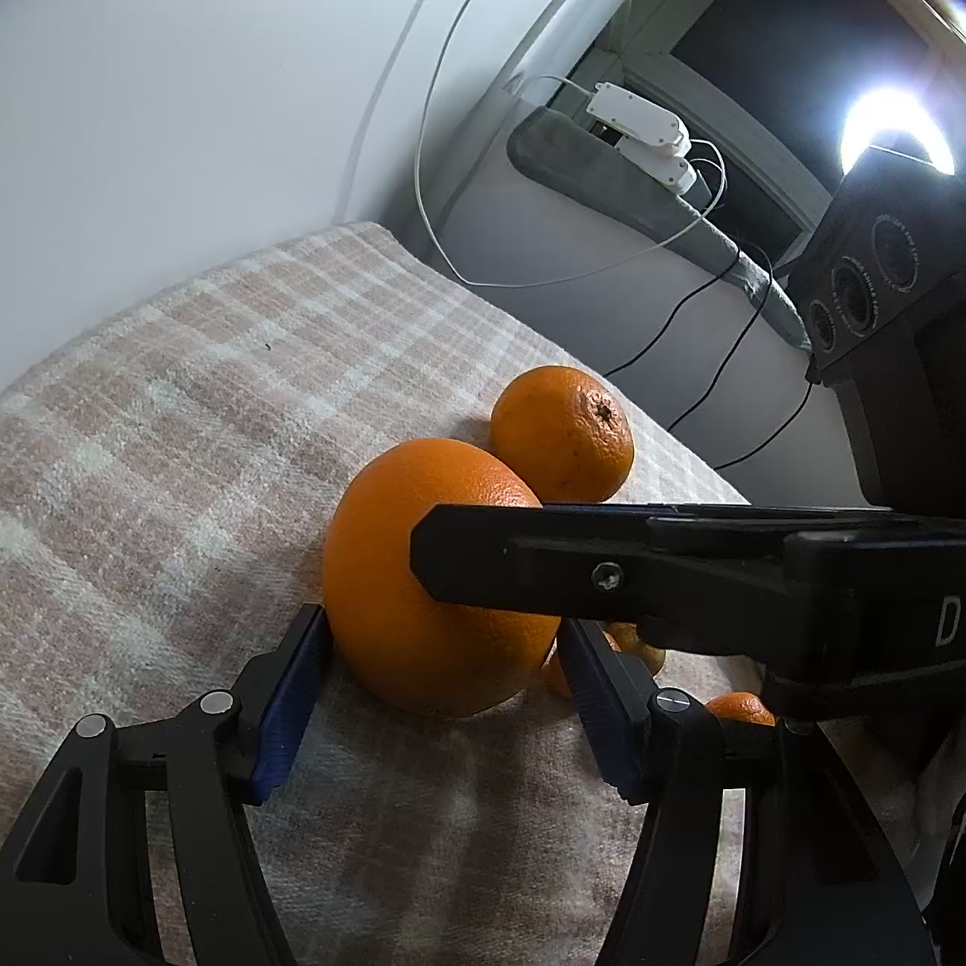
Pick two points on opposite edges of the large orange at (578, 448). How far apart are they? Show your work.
True span ~ 7.0 cm
Opposite edges: (512, 381), (618, 489)
Span in pixels = sqrt((618 - 512)**2 + (489 - 381)**2) = 151 px
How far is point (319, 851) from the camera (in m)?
0.083
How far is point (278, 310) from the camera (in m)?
0.214
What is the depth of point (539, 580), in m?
0.075
